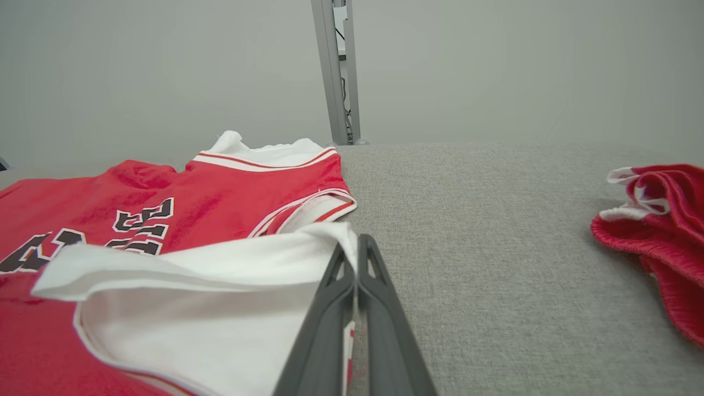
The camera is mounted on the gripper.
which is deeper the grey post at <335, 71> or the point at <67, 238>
the grey post at <335, 71>
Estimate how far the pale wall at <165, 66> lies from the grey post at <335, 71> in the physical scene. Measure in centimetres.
35.1 centimetres
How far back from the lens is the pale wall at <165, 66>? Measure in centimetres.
54.9 centimetres
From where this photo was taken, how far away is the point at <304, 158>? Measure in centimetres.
28.0 centimetres
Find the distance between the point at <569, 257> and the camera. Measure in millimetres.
168 millimetres
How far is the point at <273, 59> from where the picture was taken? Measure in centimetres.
53.1 centimetres
